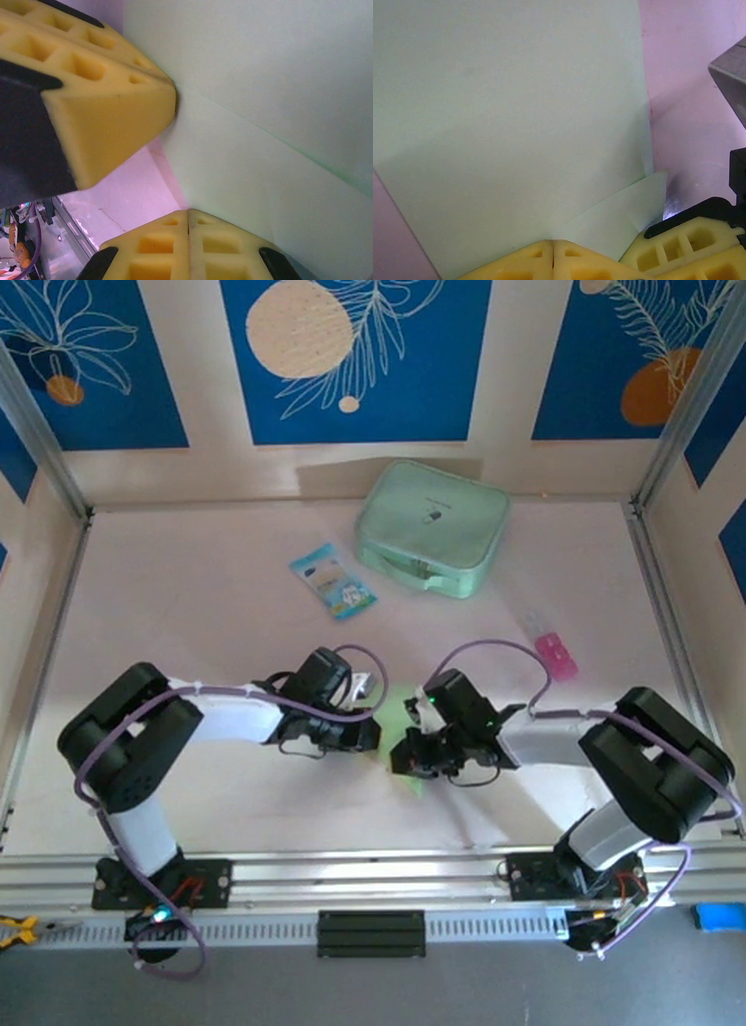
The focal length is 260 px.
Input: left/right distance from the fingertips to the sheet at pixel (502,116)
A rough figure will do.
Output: 15mm left
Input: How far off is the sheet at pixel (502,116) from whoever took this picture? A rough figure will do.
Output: 76mm
